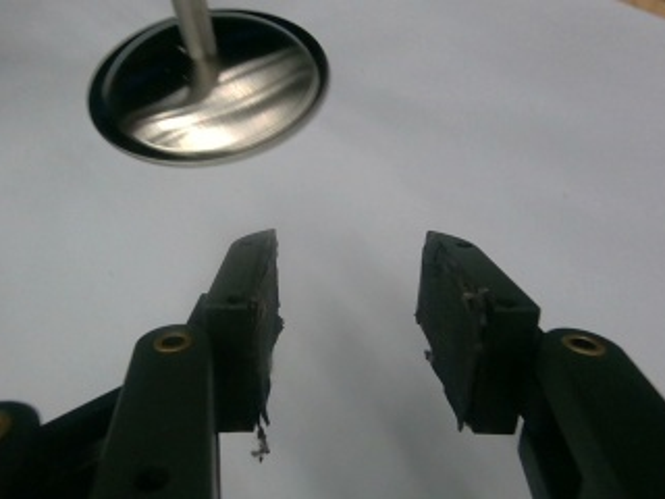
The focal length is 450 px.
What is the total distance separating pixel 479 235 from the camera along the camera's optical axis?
0.709 ft

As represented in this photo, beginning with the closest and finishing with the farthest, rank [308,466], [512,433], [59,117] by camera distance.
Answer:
[512,433]
[308,466]
[59,117]

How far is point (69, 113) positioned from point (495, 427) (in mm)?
281

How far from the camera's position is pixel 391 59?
0.941 ft

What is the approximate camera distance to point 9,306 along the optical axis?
19.3cm

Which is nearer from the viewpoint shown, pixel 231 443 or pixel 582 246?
pixel 231 443

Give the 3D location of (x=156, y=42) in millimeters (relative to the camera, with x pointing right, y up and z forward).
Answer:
(-114, 134, 285)

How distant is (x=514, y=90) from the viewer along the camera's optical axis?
271mm

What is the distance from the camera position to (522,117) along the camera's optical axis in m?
0.259

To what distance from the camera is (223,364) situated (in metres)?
0.075

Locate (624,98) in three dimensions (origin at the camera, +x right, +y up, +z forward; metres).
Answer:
(0.167, 0.086, 0.268)

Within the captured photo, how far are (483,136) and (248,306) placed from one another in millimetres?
213

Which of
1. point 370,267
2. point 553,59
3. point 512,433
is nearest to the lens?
point 512,433

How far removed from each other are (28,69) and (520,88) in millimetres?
310

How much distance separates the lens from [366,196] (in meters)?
0.228

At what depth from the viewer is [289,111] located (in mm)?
254

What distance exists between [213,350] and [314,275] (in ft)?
0.425

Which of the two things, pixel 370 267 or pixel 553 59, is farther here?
pixel 553 59

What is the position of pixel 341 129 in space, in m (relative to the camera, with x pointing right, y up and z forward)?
(0.005, 0.067, 0.253)

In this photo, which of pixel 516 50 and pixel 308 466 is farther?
pixel 516 50

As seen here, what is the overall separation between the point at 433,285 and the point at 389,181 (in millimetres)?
141

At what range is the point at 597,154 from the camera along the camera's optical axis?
244 mm

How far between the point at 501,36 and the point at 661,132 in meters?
0.111
